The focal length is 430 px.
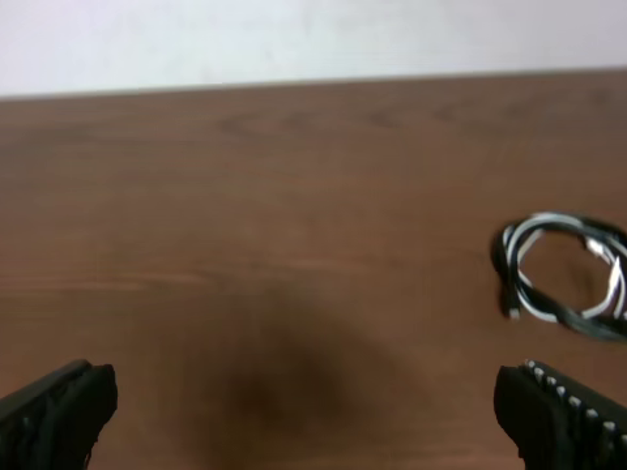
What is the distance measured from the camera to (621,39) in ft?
2.109

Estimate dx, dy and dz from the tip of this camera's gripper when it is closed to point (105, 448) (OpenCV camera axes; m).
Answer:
(-0.145, 0.117, 0.200)

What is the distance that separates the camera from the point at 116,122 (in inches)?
21.94

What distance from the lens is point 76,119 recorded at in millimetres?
561

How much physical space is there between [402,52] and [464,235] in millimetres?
322

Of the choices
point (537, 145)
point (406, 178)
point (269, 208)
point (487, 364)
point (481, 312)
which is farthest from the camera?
point (537, 145)

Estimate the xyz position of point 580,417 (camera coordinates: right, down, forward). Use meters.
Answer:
(0.046, 0.032, 0.074)

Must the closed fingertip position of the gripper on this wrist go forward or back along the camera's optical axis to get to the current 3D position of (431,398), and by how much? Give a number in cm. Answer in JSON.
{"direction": "forward", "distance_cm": 22.8}

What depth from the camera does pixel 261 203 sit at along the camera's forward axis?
460mm

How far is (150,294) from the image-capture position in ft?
1.246

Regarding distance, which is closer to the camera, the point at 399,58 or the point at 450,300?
the point at 450,300

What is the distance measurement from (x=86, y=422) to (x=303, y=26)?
0.579m

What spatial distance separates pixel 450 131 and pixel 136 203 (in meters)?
0.394

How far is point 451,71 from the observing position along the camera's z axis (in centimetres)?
64.6

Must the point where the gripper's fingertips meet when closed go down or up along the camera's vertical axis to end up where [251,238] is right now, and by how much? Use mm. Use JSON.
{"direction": "up", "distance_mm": 31}

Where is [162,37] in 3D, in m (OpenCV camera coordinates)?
(-0.201, -0.263, 0.559)

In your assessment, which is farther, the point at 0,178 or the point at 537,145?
the point at 537,145

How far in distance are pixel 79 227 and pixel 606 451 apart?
0.468 meters

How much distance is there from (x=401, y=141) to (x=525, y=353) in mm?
292

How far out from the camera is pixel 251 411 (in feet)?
1.031

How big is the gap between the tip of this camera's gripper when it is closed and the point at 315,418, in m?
0.239

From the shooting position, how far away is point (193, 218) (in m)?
0.444

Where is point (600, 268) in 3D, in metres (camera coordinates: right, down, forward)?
(0.276, 0.032, 0.409)

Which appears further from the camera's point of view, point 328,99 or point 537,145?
point 328,99

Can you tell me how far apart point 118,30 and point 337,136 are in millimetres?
317

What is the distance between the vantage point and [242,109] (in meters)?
0.580

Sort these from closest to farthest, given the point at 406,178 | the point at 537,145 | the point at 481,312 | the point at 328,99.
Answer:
the point at 481,312
the point at 406,178
the point at 537,145
the point at 328,99
